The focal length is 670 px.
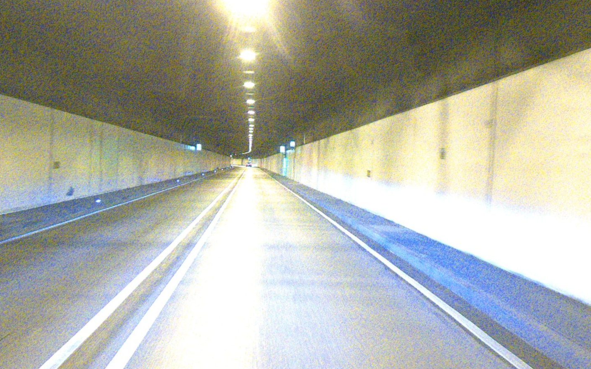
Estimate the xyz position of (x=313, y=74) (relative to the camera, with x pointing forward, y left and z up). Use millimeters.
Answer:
(27142, -720, 4239)

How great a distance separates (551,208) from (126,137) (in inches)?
1008

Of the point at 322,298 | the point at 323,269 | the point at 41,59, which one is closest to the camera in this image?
the point at 322,298

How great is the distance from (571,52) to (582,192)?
5.19ft

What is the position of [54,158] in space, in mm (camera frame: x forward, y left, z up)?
(19754, 7133, 750)

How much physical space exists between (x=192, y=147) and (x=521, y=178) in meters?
58.7

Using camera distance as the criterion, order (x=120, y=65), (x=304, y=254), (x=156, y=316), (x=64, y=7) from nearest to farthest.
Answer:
(x=156, y=316)
(x=304, y=254)
(x=64, y=7)
(x=120, y=65)

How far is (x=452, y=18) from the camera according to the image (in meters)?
12.5

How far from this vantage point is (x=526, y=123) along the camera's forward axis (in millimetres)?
9075

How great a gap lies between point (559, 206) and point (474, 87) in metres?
3.64

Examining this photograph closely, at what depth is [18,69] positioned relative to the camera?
16.5 meters

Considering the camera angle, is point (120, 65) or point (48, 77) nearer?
point (48, 77)

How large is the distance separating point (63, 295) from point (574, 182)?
589 centimetres

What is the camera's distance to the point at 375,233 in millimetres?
14310

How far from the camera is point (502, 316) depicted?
270 inches

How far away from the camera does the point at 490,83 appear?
10428mm

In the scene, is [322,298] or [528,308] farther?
[322,298]

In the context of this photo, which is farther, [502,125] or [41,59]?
[41,59]

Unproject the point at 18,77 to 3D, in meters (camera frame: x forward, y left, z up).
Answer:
(16.45, 6.86, 2.52)

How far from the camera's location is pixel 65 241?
1282 cm

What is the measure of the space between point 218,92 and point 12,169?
62.1 ft

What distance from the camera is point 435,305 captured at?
24.5 feet

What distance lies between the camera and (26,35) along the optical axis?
16.9 metres
